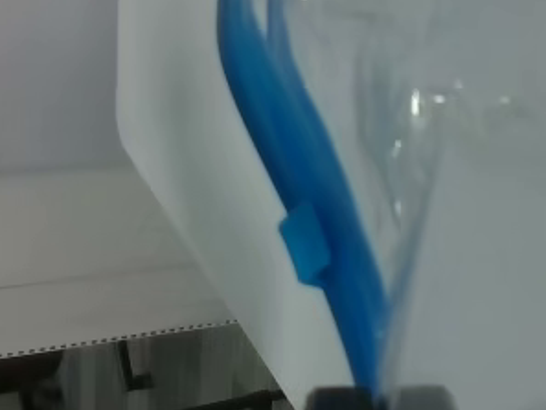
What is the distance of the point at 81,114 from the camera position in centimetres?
90.9

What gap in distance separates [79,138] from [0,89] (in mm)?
85

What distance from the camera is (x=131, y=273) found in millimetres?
1379

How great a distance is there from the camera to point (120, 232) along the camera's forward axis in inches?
52.10

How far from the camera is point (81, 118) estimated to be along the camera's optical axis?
913 millimetres

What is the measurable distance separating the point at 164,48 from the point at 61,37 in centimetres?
24.2

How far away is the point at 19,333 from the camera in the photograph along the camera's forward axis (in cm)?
141.4

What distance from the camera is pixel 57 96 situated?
2.914 ft

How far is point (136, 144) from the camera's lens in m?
0.698

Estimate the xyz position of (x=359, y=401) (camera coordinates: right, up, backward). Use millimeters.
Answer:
(9, -19, -111)

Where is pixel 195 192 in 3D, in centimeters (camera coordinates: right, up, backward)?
(-4.2, 0.7, -61.0)

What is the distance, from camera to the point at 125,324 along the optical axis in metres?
1.453

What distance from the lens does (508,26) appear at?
32.4 cm

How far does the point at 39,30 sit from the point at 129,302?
2.101 ft

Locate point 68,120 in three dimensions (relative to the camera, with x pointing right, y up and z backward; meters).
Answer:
(-0.163, 0.068, -0.911)
